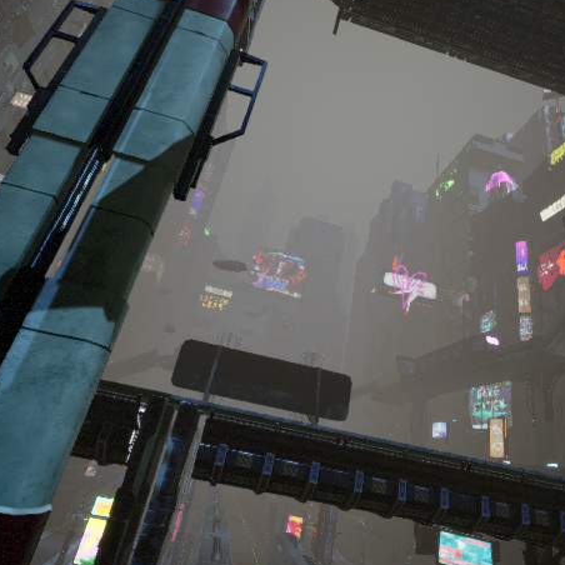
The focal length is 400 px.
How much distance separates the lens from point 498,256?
6138cm

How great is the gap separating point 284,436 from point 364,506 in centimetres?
337

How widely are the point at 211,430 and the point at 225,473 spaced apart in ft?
4.15

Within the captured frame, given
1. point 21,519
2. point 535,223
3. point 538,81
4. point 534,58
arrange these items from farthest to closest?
point 535,223
point 538,81
point 534,58
point 21,519

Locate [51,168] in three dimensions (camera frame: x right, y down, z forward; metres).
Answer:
(-3.20, -1.62, 5.79)

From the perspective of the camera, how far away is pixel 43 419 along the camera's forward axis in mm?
4669

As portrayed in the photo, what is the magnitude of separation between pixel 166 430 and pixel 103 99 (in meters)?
10.9

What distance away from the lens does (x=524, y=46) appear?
15434 millimetres

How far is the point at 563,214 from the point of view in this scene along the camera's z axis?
48.9m

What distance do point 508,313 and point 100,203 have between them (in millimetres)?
62534

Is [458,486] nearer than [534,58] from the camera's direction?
Yes

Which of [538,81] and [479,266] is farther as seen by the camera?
[479,266]

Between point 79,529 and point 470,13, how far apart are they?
5783cm

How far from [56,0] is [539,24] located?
153ft

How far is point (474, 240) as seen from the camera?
227ft

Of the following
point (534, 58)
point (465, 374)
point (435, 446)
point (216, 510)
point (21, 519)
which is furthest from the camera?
point (435, 446)

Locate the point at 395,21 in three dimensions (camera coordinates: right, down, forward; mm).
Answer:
(4731, -10832, 15745)

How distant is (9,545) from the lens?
4.30m

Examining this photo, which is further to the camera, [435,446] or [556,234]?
[435,446]

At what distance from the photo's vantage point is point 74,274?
5.32 meters

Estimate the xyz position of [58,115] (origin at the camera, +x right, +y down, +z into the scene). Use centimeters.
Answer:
(-328, -247, 605)

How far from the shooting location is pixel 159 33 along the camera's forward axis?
676cm

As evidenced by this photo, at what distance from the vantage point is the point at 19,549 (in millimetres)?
4379
